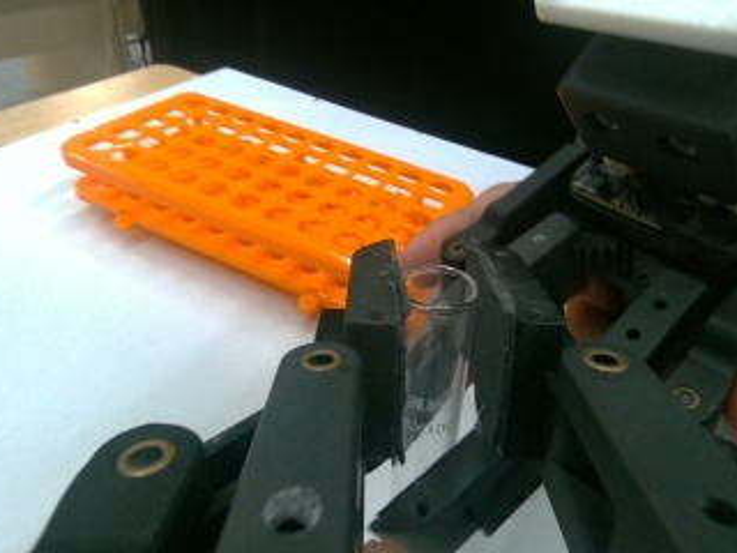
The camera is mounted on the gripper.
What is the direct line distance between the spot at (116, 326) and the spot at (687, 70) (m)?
0.272
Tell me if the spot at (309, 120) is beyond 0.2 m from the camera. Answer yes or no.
yes
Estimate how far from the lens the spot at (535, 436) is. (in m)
0.082
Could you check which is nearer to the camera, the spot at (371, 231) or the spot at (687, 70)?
spot at (687, 70)
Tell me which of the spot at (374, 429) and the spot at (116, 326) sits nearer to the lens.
spot at (374, 429)
